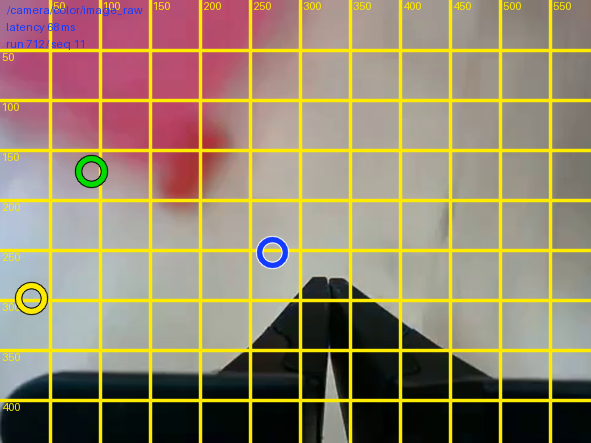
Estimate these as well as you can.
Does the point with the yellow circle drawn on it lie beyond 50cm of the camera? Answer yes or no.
no
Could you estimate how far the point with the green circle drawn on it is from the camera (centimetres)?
24cm
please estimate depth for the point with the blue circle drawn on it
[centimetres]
20cm
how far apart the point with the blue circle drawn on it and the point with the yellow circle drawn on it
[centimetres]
13cm
